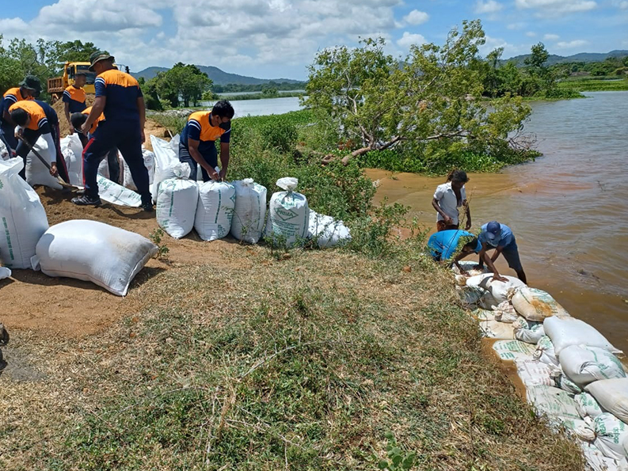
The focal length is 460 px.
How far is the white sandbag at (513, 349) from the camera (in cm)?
324.6
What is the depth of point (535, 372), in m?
2.97
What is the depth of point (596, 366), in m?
2.61
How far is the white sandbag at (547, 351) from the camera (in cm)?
301.8
